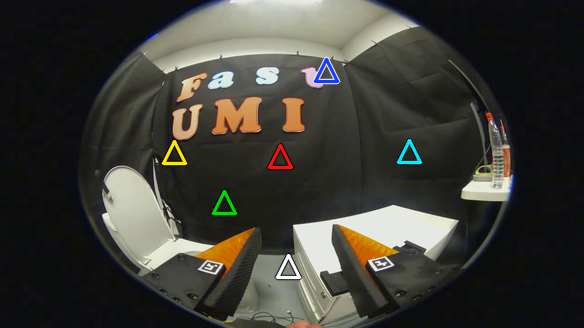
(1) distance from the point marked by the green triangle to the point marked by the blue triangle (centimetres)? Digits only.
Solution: 161.0
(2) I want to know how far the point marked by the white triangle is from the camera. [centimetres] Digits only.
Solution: 92.9
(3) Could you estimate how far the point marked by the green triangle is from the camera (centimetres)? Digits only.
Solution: 104.4
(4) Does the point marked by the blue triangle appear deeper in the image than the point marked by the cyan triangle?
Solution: Yes.
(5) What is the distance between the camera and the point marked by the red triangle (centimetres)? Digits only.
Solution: 104.8
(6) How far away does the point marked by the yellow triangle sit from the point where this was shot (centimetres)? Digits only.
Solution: 98.0
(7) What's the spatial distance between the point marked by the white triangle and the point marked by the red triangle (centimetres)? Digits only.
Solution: 102.4
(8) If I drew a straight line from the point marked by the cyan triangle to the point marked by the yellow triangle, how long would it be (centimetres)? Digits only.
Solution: 186.2
